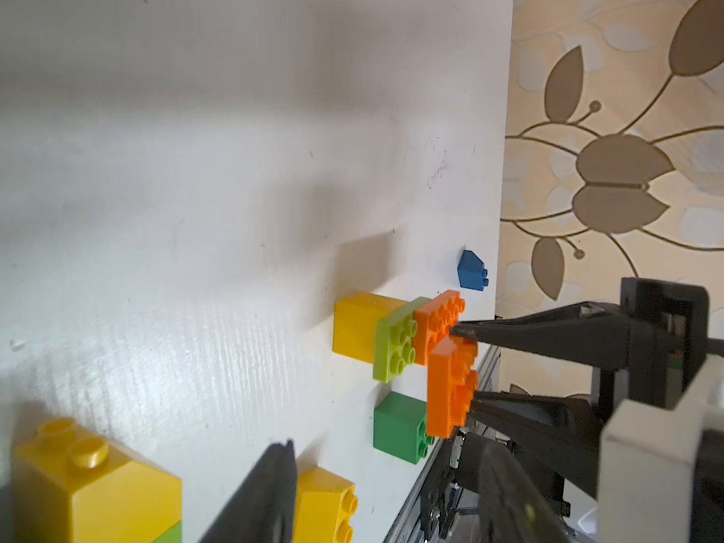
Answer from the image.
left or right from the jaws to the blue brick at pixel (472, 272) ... right
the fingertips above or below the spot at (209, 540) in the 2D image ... above
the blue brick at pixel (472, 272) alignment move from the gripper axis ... 98 mm to the right, then 161 mm down
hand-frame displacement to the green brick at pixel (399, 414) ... 9 mm to the right, then 170 mm down, then 160 mm forward
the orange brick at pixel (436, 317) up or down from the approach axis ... down
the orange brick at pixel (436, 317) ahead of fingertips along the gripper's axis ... 138 mm
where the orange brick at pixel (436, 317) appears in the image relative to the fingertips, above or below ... above
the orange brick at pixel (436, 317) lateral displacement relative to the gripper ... 29 mm to the right
